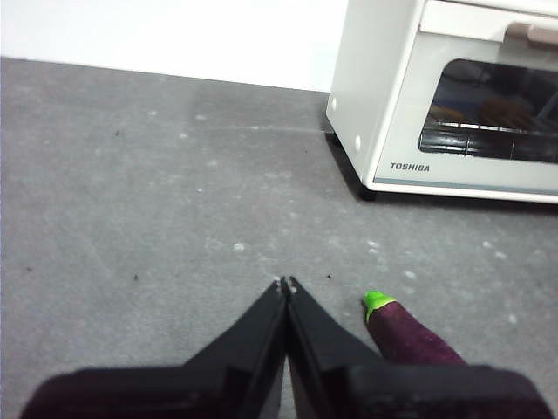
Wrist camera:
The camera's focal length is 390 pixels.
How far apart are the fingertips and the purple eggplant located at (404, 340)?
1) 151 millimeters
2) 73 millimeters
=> 1
